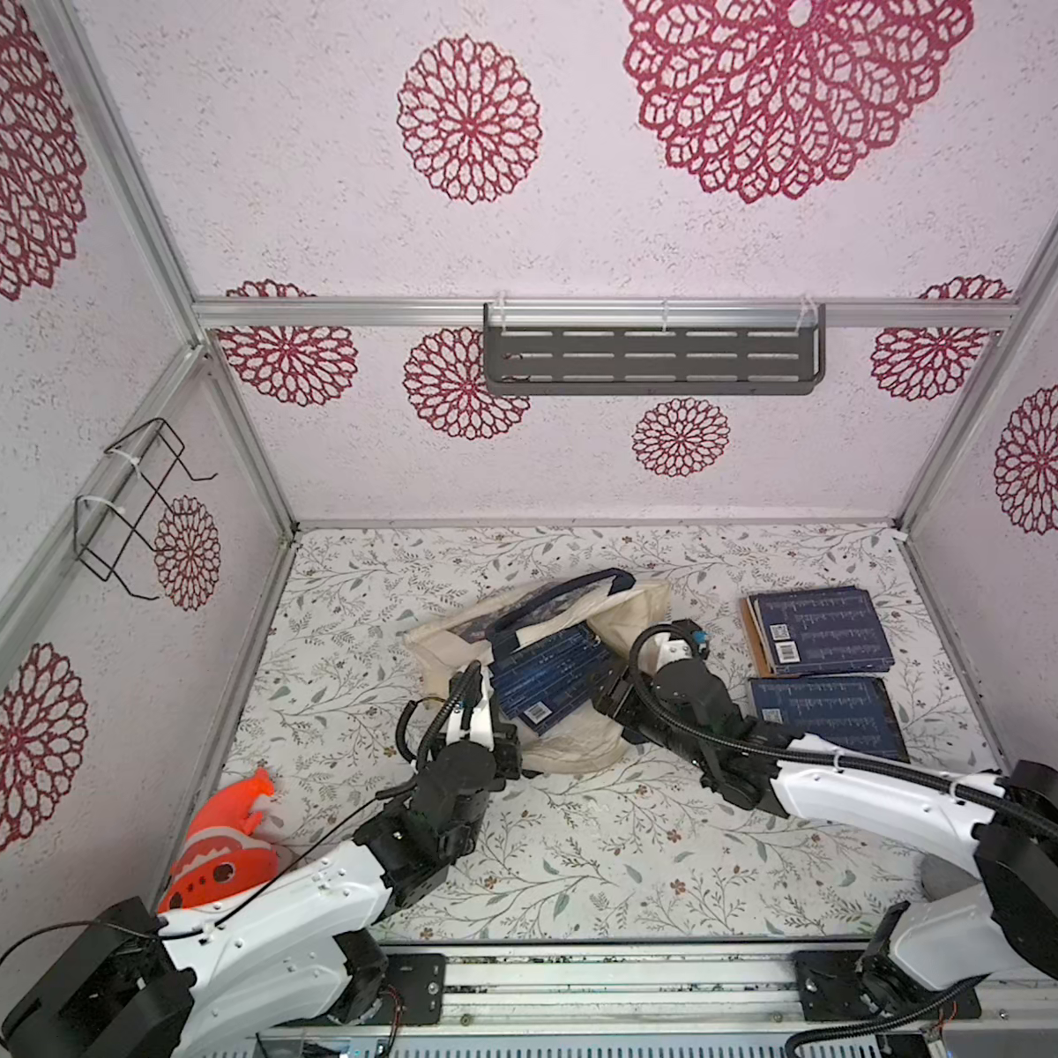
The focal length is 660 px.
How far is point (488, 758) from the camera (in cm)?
63.0
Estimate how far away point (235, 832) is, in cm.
81.7
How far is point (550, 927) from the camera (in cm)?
80.2
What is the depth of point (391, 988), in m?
0.74
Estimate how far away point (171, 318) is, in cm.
92.4
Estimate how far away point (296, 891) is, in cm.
52.8
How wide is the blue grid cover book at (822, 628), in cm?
13.4
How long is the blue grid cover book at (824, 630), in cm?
18.9
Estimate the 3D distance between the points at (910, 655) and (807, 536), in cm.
28.7
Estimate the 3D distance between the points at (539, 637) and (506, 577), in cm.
35.6
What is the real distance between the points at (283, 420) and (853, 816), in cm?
102.2
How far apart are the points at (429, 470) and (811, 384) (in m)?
0.66
